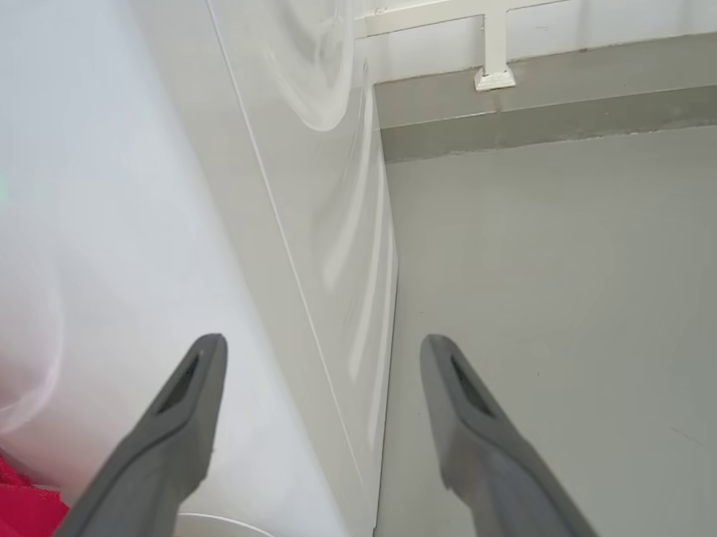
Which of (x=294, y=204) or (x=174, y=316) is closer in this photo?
(x=174, y=316)

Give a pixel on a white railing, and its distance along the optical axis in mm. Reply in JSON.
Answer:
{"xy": [497, 0], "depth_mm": 986}

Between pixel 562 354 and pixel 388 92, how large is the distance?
0.783m

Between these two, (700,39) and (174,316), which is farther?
(700,39)

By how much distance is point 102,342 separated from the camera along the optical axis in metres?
0.226

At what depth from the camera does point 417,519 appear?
1.497 ft

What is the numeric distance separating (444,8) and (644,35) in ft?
1.489

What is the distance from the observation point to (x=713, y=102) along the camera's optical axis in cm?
92.2

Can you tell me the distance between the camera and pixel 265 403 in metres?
0.244

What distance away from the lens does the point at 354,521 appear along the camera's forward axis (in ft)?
1.176

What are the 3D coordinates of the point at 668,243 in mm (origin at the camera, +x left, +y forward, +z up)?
(-423, 717, 32)

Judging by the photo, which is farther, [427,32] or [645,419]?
[427,32]

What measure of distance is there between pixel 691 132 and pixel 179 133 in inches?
40.50

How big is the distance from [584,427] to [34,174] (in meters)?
0.527

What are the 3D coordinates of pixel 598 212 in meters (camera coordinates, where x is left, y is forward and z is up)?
(-0.365, 0.797, 0.083)

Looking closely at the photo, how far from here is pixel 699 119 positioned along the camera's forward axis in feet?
3.082

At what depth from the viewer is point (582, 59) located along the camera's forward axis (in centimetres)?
111.1

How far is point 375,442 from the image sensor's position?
0.466 m
